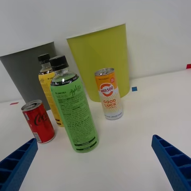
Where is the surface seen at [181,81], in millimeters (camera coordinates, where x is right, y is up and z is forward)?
(298, 48, 540)

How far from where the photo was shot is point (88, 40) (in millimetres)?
433

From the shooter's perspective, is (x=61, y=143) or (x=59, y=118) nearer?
(x=61, y=143)

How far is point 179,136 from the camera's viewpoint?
1.048 ft

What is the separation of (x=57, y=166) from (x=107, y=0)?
54.1 centimetres

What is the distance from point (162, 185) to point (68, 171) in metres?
0.172

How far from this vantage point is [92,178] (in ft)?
0.920

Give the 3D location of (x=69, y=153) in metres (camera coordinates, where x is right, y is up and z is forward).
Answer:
(-0.060, -0.132, 0.350)

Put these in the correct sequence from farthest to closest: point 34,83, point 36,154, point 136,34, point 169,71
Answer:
point 169,71 > point 136,34 > point 34,83 > point 36,154

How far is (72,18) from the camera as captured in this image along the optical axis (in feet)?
1.902

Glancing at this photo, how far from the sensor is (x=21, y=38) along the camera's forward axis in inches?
24.85

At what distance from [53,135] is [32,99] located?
211mm

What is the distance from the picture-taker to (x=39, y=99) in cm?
55.9

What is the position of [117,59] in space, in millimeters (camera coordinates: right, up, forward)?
(68, 112, 483)

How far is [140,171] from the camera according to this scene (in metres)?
0.269

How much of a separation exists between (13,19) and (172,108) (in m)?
0.645

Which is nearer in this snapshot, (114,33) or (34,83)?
(114,33)

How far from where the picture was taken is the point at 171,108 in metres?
0.415

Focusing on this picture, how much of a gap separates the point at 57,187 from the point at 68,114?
133mm

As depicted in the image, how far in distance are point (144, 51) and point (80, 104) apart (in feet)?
1.417

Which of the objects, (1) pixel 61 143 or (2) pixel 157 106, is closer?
(1) pixel 61 143

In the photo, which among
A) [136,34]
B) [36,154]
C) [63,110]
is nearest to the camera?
[63,110]

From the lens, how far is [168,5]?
53.3cm
